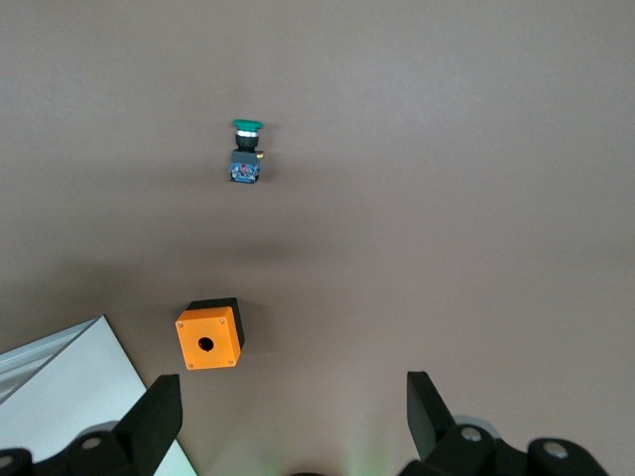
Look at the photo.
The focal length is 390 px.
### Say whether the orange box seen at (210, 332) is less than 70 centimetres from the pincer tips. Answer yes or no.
Yes.

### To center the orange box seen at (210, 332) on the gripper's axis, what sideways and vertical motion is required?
Left: 13.5 centimetres, down: 10.9 centimetres.

